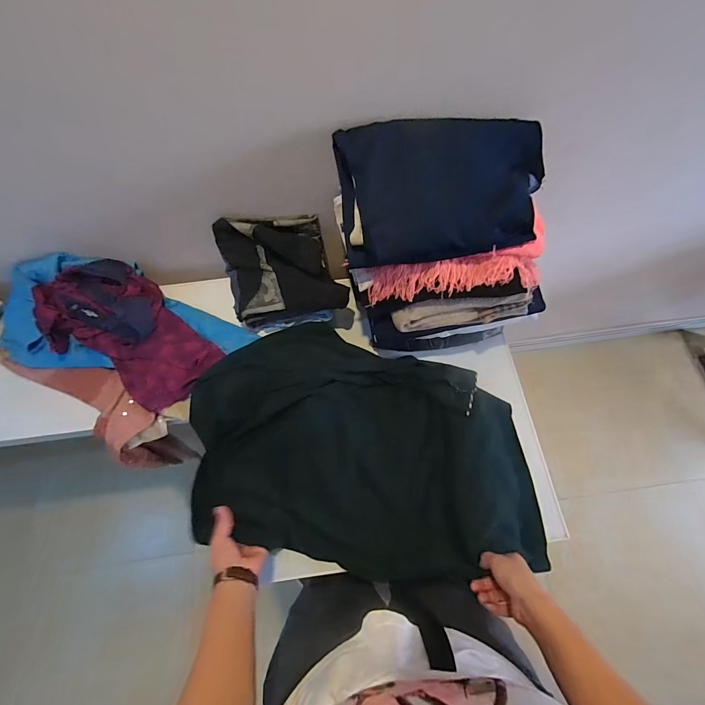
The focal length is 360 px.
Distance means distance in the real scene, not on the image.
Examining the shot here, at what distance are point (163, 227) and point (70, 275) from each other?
319mm

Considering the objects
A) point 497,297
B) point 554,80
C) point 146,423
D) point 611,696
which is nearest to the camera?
point 611,696

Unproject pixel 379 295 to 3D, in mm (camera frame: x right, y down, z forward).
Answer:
(44, -94, 588)

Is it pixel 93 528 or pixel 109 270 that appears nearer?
pixel 109 270

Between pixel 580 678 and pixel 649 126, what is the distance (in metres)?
1.754

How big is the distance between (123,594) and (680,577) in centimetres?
214.9

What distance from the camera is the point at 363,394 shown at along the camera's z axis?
710 millimetres

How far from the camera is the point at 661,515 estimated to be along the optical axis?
4.187ft

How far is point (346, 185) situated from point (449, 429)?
0.476m

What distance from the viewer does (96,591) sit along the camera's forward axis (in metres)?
1.453

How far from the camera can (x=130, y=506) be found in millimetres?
1578

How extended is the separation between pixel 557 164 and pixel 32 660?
9.651 feet

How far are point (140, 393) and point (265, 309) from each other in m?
0.277

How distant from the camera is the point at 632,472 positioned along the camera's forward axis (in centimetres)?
132.8

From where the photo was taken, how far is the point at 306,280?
73.8cm

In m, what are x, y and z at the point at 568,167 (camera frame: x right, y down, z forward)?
(0.949, -0.812, 1.566)

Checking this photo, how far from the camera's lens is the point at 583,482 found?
4.450ft

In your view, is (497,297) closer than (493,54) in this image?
Yes

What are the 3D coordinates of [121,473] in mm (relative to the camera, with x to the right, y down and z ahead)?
(-1020, 537, 1580)

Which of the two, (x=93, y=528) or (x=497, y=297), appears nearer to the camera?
(x=497, y=297)

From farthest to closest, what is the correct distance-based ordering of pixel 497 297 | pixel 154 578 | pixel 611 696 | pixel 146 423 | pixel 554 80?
pixel 154 578, pixel 554 80, pixel 146 423, pixel 497 297, pixel 611 696

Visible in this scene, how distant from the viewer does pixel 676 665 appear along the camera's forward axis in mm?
1165

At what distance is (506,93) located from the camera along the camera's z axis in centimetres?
152.4
